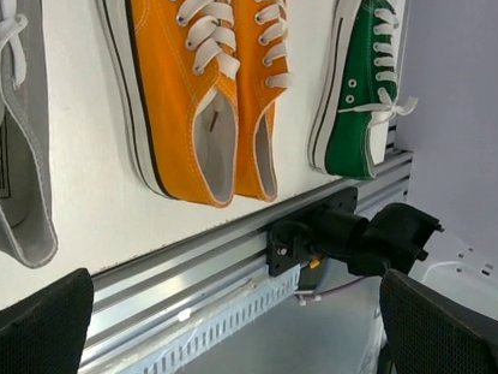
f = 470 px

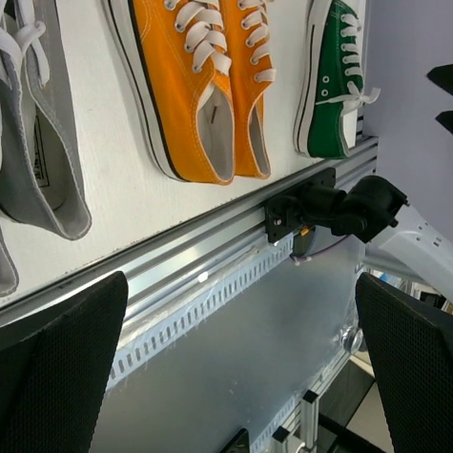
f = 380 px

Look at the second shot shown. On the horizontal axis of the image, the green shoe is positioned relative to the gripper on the right.
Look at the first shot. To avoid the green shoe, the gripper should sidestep left.
